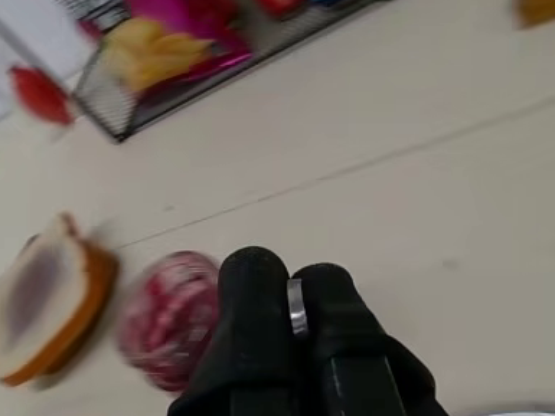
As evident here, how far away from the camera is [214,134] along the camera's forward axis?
1.550 ft

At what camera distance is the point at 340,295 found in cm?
8.6

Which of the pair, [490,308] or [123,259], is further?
[123,259]

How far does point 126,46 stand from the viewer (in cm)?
49.7

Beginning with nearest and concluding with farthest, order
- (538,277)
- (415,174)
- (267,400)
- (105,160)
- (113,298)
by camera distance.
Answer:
1. (267,400)
2. (538,277)
3. (415,174)
4. (113,298)
5. (105,160)

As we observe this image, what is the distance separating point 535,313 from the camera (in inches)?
9.09

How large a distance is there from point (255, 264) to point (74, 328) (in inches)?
12.05

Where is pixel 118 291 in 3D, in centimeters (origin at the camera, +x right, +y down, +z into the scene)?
(-11.5, 6.0, 40.1)

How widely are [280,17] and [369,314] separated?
476 mm

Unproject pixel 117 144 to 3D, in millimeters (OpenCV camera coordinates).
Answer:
(-163, -64, 572)

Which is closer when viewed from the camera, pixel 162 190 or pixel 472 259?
pixel 472 259

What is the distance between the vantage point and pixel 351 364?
68mm

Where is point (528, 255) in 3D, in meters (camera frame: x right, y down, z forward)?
(0.106, 0.021, 0.249)

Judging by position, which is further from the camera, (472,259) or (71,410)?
(71,410)

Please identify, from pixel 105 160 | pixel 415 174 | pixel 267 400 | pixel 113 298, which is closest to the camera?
pixel 267 400

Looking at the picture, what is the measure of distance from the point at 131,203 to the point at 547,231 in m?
0.33

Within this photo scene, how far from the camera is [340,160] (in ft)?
1.18

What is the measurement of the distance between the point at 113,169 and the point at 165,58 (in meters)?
0.12

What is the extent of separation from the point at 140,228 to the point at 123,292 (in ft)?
0.21

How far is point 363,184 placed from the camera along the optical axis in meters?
0.34

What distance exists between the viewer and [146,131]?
55.1 cm

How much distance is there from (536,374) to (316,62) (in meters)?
0.30

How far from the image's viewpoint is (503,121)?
12.19 inches
